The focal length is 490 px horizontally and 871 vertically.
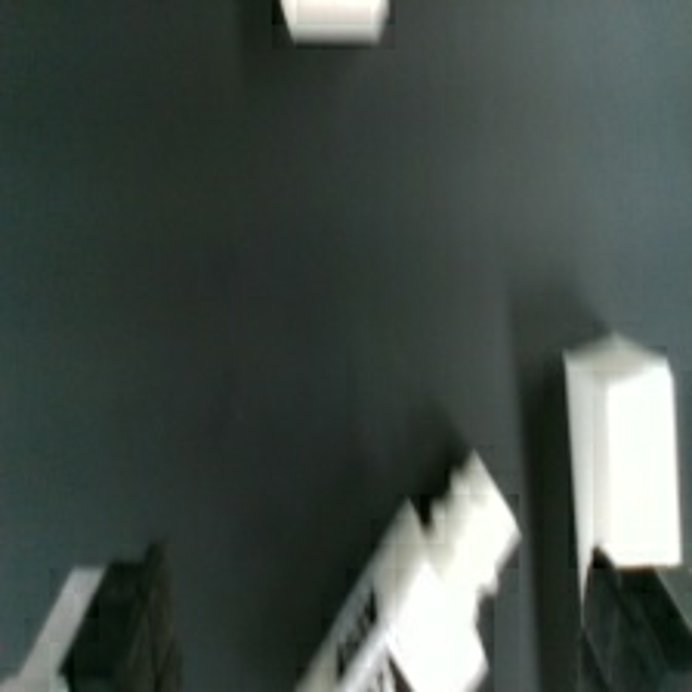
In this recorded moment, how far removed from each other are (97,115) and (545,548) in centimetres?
18.7

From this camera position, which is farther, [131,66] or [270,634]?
[270,634]

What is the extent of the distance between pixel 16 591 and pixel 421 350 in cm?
16.1

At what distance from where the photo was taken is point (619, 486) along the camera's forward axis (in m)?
0.159

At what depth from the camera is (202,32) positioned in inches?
6.63

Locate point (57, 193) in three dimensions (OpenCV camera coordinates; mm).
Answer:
(-103, -29, 172)

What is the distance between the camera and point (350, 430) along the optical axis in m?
0.183

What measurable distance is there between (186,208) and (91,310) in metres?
0.041

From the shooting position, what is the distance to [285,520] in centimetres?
18.6

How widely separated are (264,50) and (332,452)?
85mm

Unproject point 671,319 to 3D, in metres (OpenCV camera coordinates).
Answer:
(0.120, -0.004, 0.183)

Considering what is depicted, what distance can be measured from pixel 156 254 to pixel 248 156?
39 mm

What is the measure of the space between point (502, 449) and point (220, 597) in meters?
0.112

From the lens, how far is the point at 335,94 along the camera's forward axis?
17.2 centimetres

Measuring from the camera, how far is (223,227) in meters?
0.175

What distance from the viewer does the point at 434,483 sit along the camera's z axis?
18.6cm

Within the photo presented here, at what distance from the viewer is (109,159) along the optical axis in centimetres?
17.1

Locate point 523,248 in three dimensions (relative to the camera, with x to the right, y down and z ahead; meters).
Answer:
(0.063, -0.019, 0.179)

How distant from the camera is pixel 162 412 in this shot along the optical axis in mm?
180
